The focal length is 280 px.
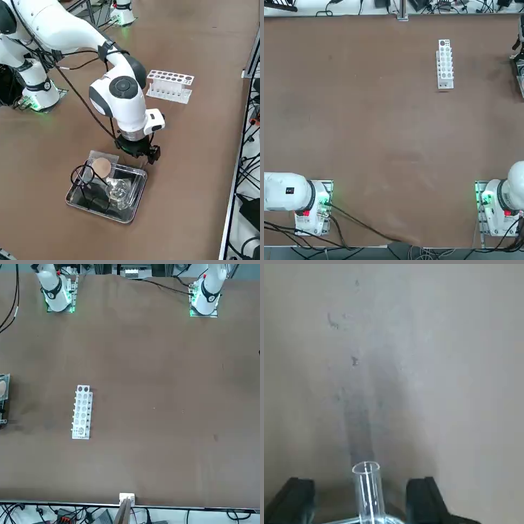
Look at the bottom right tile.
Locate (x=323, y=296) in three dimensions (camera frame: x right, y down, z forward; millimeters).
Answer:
(-56, -78, 218)

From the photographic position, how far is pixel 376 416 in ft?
0.72

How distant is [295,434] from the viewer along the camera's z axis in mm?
216

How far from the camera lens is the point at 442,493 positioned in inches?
8.74

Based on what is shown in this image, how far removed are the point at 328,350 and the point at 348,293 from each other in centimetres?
4.8

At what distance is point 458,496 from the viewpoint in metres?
0.22

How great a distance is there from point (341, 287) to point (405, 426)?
122 millimetres

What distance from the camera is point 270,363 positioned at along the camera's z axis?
0.706 feet

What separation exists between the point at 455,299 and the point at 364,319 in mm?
75

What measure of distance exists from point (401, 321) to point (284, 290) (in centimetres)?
9.7

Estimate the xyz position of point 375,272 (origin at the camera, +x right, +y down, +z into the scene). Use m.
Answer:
(-0.015, -0.097, 0.220)

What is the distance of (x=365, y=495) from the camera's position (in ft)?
0.69

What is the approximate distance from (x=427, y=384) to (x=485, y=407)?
51mm

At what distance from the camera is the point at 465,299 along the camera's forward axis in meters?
0.22

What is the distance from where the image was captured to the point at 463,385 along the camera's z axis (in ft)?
0.73

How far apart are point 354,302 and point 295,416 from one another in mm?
103

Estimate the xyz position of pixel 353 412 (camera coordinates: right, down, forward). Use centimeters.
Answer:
(-3.2, 1.5, 21.9)

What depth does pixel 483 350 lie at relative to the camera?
0.22m
